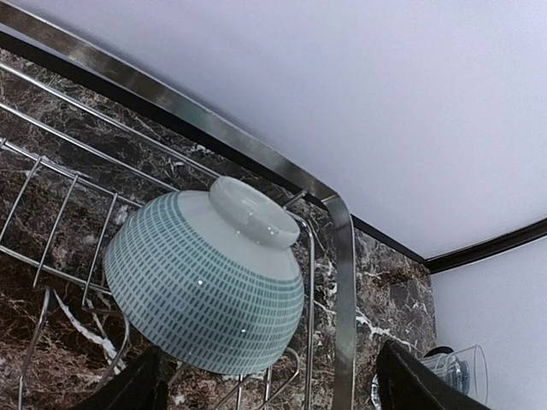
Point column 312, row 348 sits 25.9 cm from the camera.
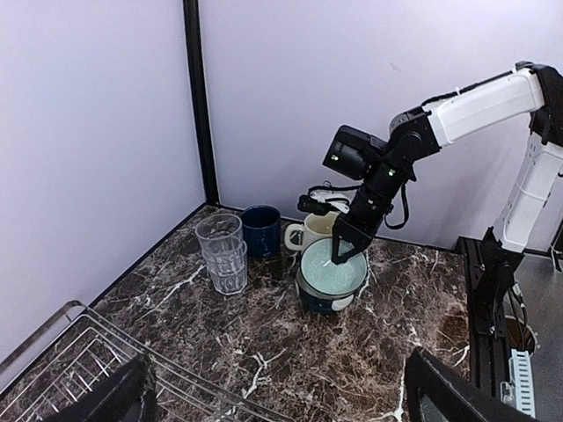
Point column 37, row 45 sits 34.3 cm from the camera.
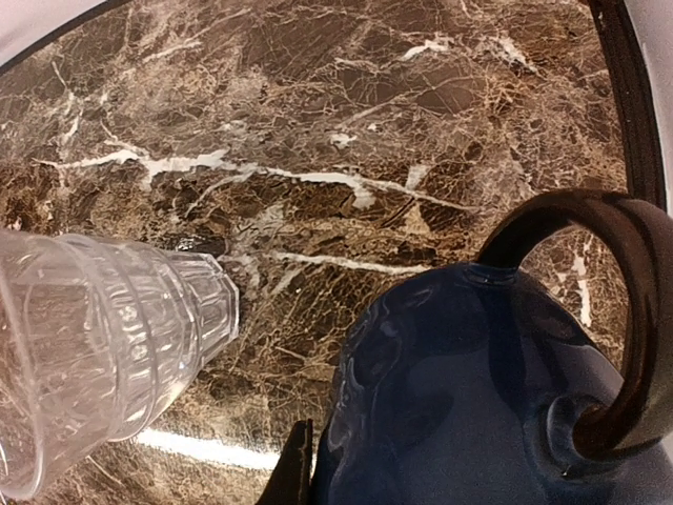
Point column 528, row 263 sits 16.4 cm from the camera.
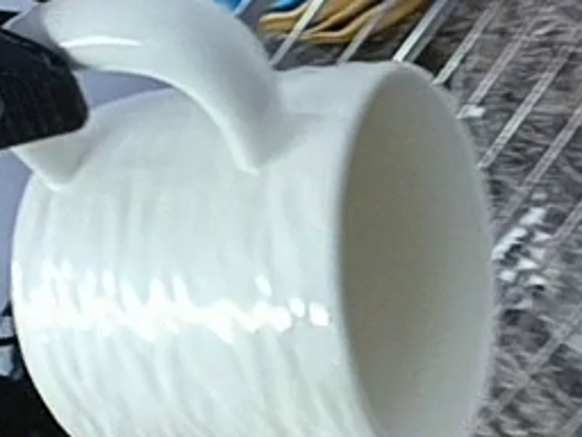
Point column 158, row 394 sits 15.1 cm from the camera.
